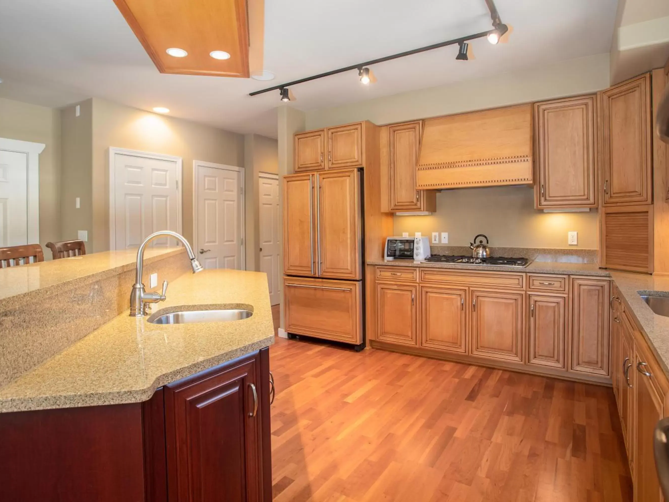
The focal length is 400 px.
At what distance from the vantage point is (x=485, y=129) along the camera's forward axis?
3.54m

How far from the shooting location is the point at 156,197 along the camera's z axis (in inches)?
188

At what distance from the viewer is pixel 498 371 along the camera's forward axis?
3401 mm

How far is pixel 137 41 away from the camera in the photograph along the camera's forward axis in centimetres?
291

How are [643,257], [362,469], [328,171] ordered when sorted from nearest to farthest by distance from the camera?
1. [362,469]
2. [643,257]
3. [328,171]

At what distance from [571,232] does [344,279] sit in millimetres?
2130

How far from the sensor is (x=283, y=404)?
2.81m

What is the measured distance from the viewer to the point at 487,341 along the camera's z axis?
3.40 m

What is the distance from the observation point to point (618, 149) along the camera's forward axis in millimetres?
2869

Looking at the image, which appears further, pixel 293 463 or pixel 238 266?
pixel 238 266

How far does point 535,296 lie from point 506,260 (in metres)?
0.53

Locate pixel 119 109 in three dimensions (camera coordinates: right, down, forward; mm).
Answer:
(-2304, -1513, 4355)

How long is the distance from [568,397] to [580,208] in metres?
1.52

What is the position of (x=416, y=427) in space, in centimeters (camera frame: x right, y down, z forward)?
(51, 110, 247)

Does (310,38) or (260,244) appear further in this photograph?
(260,244)

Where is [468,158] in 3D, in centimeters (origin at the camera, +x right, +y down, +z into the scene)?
(121, -83, 357)

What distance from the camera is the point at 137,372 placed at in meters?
1.11

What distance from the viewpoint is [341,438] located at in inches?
93.3

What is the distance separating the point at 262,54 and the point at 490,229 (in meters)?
2.59

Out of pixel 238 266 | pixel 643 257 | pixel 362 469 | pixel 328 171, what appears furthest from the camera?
pixel 238 266

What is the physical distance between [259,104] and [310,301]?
2.20 m

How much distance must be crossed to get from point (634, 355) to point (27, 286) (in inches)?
89.7

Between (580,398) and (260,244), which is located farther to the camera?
(260,244)
